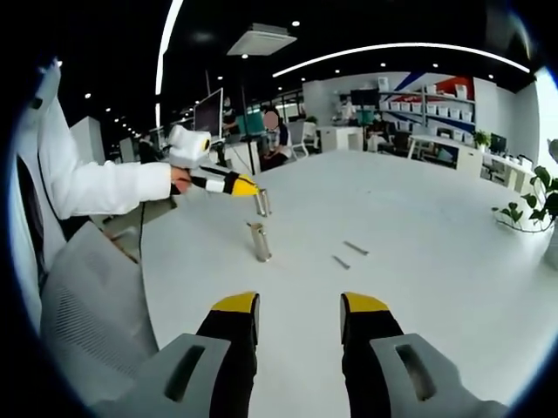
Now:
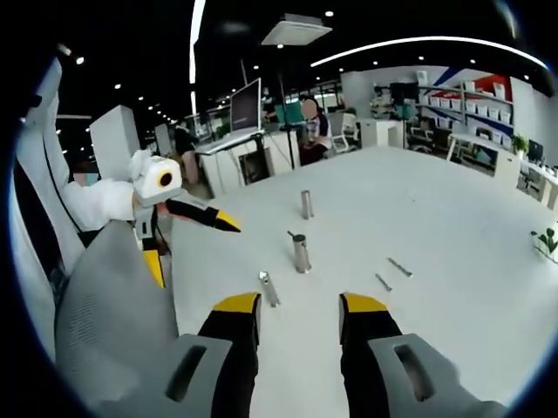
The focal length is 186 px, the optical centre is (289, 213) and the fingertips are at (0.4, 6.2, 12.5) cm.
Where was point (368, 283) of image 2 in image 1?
[326, 264]
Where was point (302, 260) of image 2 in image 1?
[262, 250]
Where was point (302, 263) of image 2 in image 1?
[262, 253]
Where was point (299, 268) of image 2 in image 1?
[260, 257]
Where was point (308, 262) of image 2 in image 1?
[268, 251]
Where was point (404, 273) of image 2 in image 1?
[361, 253]
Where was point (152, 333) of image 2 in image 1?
[125, 326]
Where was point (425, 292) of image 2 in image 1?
[385, 268]
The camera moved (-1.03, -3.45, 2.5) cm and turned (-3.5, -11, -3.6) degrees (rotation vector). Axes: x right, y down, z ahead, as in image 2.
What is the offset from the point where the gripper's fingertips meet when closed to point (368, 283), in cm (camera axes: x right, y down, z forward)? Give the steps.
In image 1: (326, 264)
Lens distortion: too large to triangulate
Depth by eye ≈ 24.2 cm
Right of the camera ≈ 11.6 cm
Down from the camera ≈ 10.3 cm
Offset = (right, down, depth) - fingertips = (11.6, 10.3, 24.2) - (0.4, 6.2, 12.5) = (11.2, 4.1, 11.7) cm
If I closed now, would that point be between the fingertips? no
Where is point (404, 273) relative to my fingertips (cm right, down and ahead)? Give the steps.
In image 1: (361, 253)
Lens distortion: too large to triangulate
Depth by eye ≈ 23.8 cm
Right of the camera ≈ 18.0 cm
Down from the camera ≈ 9.5 cm
Offset = (right, down, depth) - fingertips = (18.0, 9.5, 23.8) - (0.4, 6.2, 12.5) = (17.6, 3.3, 11.3) cm
If I closed now, would that point be between the fingertips? no
